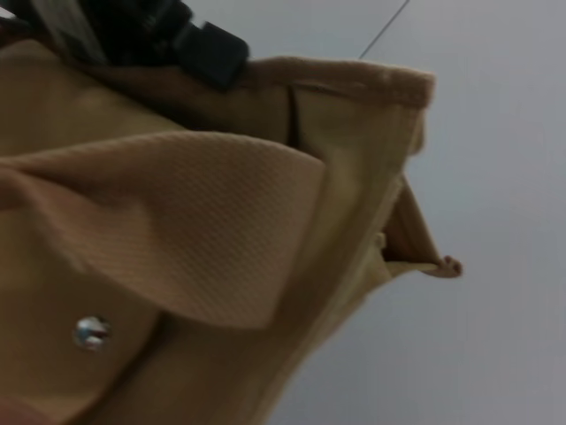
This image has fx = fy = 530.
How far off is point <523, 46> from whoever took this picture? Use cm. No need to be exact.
Around 62cm.
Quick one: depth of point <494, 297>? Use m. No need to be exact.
Its depth is about 0.53m.
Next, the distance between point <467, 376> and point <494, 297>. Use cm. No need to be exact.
Somewhere around 8cm.
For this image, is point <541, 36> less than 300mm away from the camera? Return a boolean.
false
